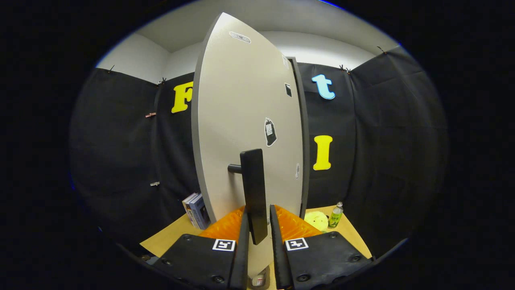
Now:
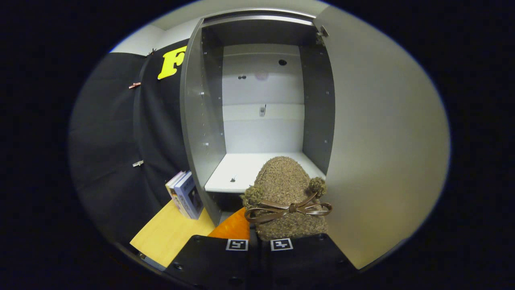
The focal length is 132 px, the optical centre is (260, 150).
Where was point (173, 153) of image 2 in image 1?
[187, 179]
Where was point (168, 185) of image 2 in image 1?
[184, 201]
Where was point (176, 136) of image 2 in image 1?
[189, 164]
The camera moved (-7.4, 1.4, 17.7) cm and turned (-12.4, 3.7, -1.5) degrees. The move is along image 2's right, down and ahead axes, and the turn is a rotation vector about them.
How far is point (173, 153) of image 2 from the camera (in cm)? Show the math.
Match in image 1: (187, 179)
Lens distortion: too large to triangulate
Depth by eye ≈ 78.1 cm
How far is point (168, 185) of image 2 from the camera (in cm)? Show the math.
Match in image 1: (184, 201)
Lens distortion: too large to triangulate
Depth by eye ≈ 43.6 cm
